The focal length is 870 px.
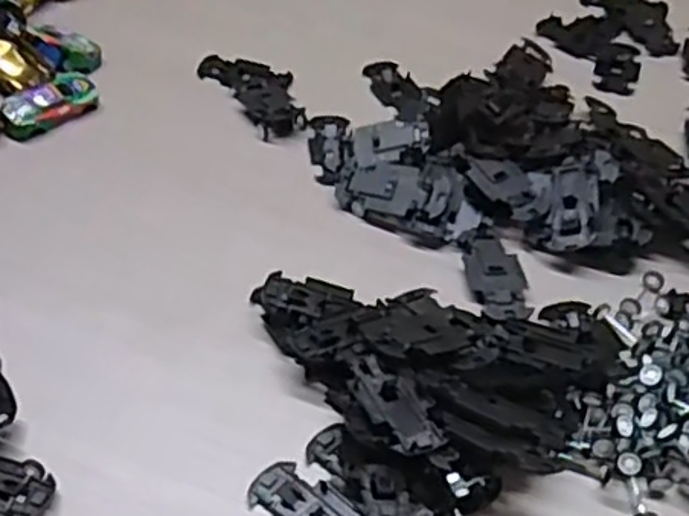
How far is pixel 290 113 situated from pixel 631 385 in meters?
0.267

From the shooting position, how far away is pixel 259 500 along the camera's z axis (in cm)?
36.1

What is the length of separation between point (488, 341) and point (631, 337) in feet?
0.246

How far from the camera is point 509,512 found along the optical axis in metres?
0.367

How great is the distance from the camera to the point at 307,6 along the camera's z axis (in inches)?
26.60

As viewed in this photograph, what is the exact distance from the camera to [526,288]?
0.455 meters

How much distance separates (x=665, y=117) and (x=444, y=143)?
0.161 m

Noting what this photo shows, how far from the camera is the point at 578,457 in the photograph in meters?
0.382

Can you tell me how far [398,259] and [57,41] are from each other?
11.41 inches

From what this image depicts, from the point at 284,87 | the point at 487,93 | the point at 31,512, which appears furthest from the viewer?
the point at 284,87

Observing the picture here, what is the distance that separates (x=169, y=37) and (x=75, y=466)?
36.0 cm

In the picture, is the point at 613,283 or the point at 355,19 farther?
the point at 355,19

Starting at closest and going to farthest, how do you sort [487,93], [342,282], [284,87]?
[342,282] < [487,93] < [284,87]

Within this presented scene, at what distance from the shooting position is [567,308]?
17.69 inches

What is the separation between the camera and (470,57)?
2.032 feet

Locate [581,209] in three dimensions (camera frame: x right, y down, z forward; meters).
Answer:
(0.128, -0.026, 0.480)

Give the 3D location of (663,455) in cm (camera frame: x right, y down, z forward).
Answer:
(13.9, 8.7, 38.2)

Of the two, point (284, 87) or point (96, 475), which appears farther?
point (284, 87)

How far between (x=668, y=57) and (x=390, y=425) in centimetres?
41.0

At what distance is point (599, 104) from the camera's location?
1.913 feet

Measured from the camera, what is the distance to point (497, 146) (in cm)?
50.9

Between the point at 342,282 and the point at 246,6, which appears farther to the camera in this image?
the point at 246,6

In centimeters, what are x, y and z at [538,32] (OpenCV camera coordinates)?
(14.1, -16.4, 65.4)
